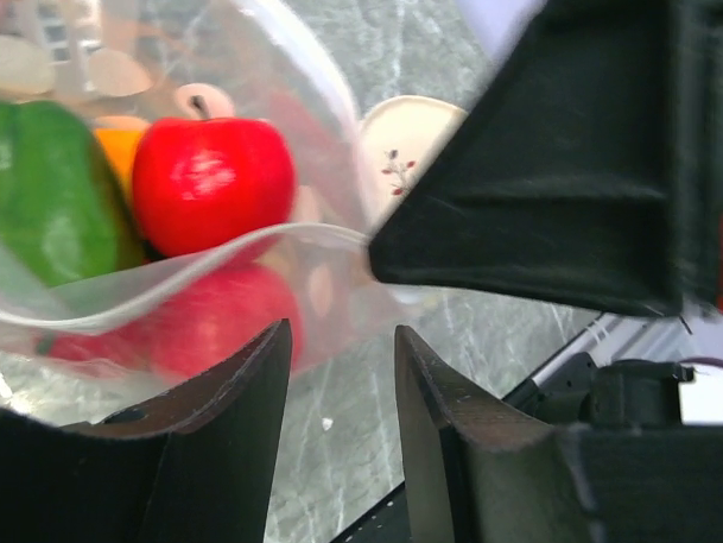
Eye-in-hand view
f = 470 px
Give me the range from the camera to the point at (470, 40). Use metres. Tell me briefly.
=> The camera is separated from the point at (470, 40) by 0.606m.
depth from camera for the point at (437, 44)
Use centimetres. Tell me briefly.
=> The point at (437, 44) lies at roughly 57.4cm from the camera.
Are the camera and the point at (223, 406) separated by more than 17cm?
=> Nope
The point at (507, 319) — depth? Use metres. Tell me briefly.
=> The camera is separated from the point at (507, 319) by 0.475m.
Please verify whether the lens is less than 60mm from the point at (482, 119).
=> Nope
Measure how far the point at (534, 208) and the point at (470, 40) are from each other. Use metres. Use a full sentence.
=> In the real scene, the point at (534, 208) and the point at (470, 40) are separated by 0.583m, point to point.
